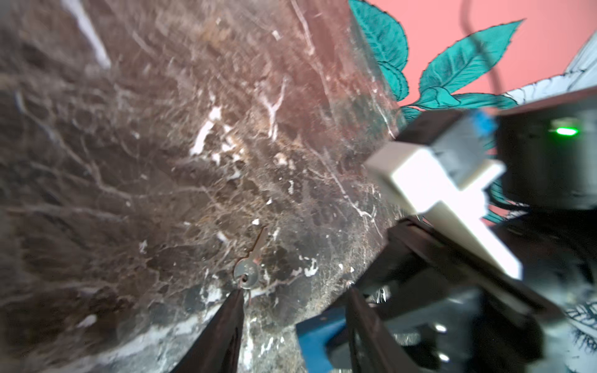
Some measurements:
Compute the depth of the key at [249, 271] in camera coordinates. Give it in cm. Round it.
Roughly 14 cm from the viewpoint.

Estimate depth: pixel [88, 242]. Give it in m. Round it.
Roughly 0.09 m from the viewpoint.

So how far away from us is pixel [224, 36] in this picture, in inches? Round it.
It's roughly 6 in from the lens.

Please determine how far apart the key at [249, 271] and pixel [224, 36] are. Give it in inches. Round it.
Around 7 in, point to point.

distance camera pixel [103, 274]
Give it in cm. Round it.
I'd say 9 cm.

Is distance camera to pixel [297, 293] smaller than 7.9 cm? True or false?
False

